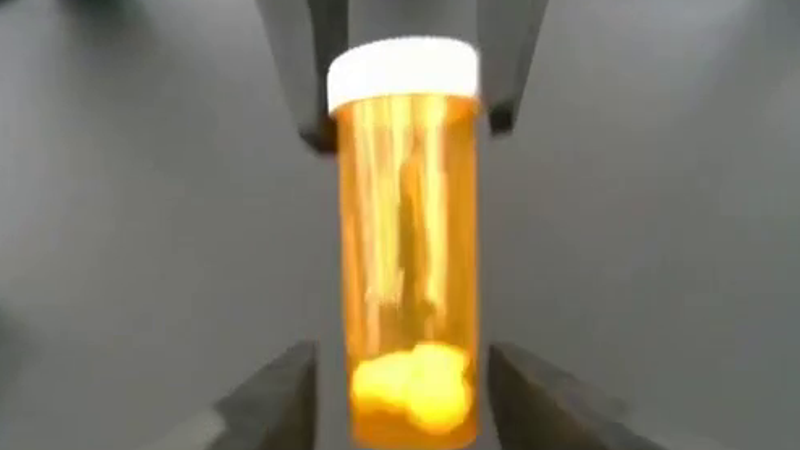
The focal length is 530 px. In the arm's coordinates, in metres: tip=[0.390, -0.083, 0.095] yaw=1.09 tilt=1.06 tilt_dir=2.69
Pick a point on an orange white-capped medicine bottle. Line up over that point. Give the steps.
Orange white-capped medicine bottle: pixel (402, 80)
Going straight down, the gripper lands at: (399, 370)
Offset right in the image ≈ 0.000 m
Offset up in the image ≈ 0.018 m
Image right, in the arm's axes = (cos(yaw), sin(yaw)) = (cos(1.09), sin(1.09)) = (0.462, 0.887)
Image up, in the arm's axes = (-sin(yaw), cos(yaw)) = (-0.887, 0.462)
Move = offset right × image right + offset up × image up = 0.000 × (0.462, 0.887) + 0.018 × (-0.887, 0.462) = (-0.016, 0.008) m
Goal = tip + move = (0.390, -0.083) + (-0.016, 0.008) = (0.374, -0.075) m
Length of the move = √((-0.016)² + 0.008²) = 0.018 m
Lined up before the move (within 0.02 m)? 0.018 < 0.02, so yes
